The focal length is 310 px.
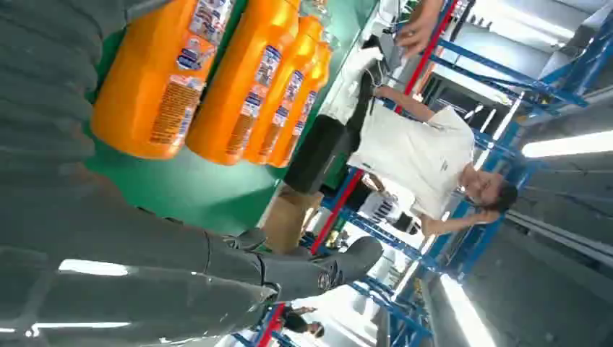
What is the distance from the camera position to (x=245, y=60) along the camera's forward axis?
0.403 m

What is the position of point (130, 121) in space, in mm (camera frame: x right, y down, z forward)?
(-160, -49, 281)

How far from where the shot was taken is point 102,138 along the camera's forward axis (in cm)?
28.8

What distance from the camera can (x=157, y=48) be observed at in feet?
0.903

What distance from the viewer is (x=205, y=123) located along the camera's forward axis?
1.372 feet

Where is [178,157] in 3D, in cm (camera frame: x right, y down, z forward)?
(-18.6, -2.7, 45.4)

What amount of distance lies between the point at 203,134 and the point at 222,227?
1.268 feet

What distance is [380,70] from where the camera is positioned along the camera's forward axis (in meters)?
1.271

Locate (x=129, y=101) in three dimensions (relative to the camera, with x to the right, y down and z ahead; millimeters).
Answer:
(-159, -67, 278)

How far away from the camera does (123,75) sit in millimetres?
278

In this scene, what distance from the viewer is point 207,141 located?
42.1 centimetres

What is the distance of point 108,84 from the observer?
0.931 ft

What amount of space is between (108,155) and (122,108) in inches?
3.46

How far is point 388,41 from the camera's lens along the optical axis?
1.077m
